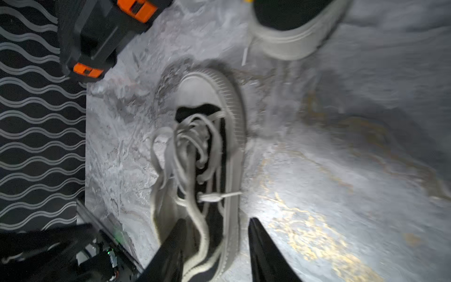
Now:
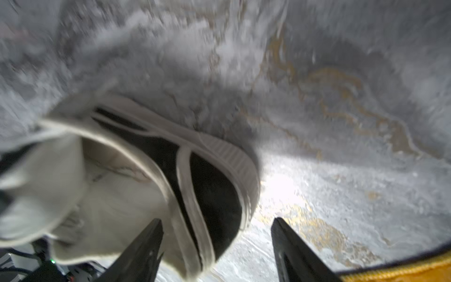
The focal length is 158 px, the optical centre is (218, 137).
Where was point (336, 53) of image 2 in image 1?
[361, 108]
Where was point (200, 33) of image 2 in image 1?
[252, 88]
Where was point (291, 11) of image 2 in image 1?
[322, 77]
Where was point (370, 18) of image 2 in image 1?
[389, 84]
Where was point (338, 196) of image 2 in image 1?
[372, 234]
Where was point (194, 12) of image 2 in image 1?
[250, 75]
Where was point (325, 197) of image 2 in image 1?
[358, 232]
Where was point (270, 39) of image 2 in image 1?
[305, 95]
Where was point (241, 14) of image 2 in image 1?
[284, 78]
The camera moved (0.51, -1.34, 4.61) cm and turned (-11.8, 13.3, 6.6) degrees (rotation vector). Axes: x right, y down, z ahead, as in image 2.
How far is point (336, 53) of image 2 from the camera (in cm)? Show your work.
Same point in image 1: (361, 108)
Lens distortion: small, but non-square pixels can throw off triangulation
Depth ≈ 10.9 cm
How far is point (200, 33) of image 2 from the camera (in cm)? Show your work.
Same point in image 1: (252, 88)
Lens distortion: small, but non-square pixels can throw off triangulation
Depth ≈ 13.5 cm
